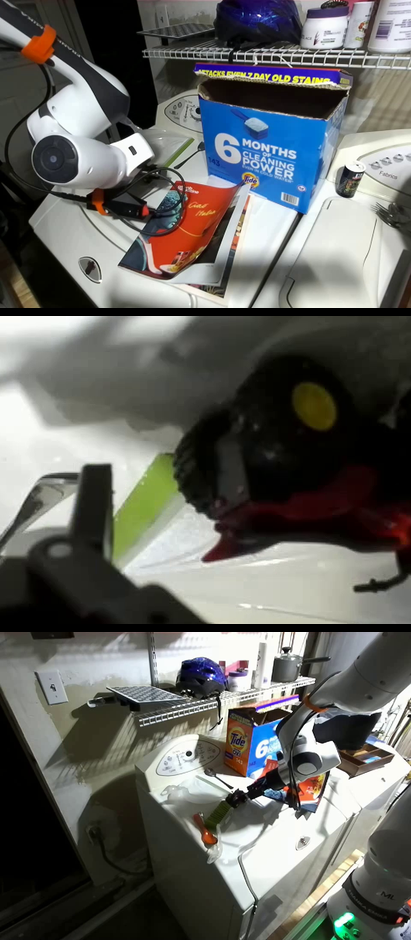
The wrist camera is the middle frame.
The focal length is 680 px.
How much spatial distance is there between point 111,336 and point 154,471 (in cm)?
9.1

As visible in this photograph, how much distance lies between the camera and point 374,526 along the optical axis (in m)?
0.18

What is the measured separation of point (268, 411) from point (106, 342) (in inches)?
1.62

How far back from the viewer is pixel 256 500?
6.61 inches

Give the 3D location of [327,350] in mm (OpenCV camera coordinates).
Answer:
(30, -30, 170)

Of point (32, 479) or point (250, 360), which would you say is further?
point (32, 479)

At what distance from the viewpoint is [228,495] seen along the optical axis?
0.18 metres

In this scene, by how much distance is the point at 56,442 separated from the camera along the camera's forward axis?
0.21 meters

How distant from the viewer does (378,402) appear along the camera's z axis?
208mm

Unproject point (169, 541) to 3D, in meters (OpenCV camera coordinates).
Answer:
(-0.017, 0.033, 0.317)

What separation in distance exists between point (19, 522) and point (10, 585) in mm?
173

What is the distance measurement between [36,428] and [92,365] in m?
0.04

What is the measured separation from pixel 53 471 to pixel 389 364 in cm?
11.8

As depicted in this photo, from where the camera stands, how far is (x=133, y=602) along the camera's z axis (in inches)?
3.83

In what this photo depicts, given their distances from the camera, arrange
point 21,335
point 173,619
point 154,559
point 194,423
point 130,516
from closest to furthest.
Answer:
point 173,619 < point 21,335 < point 194,423 < point 130,516 < point 154,559

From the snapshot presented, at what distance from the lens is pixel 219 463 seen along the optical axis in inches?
7.20

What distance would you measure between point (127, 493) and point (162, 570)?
0.11 metres

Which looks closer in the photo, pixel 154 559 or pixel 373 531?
pixel 373 531

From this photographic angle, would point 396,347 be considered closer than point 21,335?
No

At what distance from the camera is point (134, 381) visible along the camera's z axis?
6.84 inches

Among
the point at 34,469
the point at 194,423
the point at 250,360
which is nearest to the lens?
the point at 250,360

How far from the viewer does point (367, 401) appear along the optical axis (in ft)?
0.68

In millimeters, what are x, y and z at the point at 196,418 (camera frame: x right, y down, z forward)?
(-3, -15, 204)
